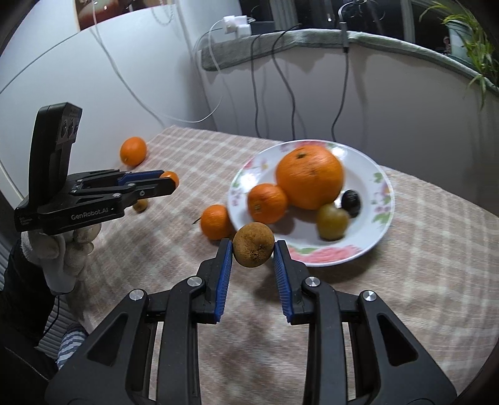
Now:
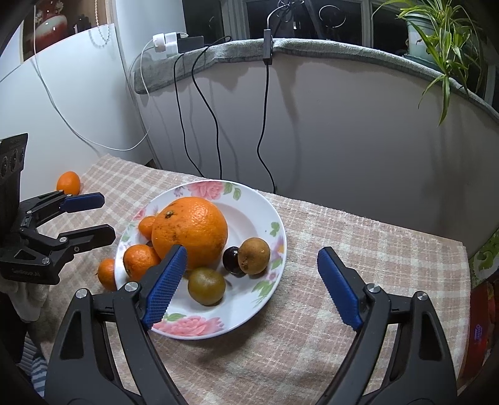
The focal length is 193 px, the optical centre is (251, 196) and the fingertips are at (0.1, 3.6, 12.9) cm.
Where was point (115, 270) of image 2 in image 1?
[229, 213]
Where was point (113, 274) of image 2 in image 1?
[225, 217]
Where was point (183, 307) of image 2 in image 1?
[309, 244]
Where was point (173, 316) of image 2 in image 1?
[305, 250]
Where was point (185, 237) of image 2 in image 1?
[323, 172]
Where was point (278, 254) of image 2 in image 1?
[386, 194]
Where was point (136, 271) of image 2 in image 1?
[269, 206]
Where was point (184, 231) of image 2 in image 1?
[321, 167]
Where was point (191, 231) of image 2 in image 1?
[327, 167]
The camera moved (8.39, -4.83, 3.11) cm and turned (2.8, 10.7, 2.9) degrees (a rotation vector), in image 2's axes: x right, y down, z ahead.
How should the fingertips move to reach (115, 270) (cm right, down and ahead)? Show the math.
In image 1: (229, 213)
Lens distortion: too large to triangulate
Depth by eye ≈ 14.7 cm
Right of the camera ≈ -13.7 cm
Down from the camera ≈ 7.5 cm
From the fingertips = (right, down, depth) - fingertips = (-13.7, 7.5, 14.7) - (0.1, 3.6, 12.9) = (-13.8, 3.9, 1.8) cm
Would the fingertips close on that exact spot? no
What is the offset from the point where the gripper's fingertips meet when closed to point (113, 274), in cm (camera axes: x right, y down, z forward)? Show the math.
In image 1: (225, 217)
Lens distortion: too large to triangulate
Depth by eye ≈ 14.9 cm
Right of the camera ≈ -14.3 cm
Down from the camera ≈ 8.1 cm
From the fingertips = (right, down, depth) - fingertips = (-14.3, 8.1, 14.9) - (0.1, 3.6, 12.9) = (-14.4, 4.5, 2.0) cm
Would the fingertips close on that exact spot? no
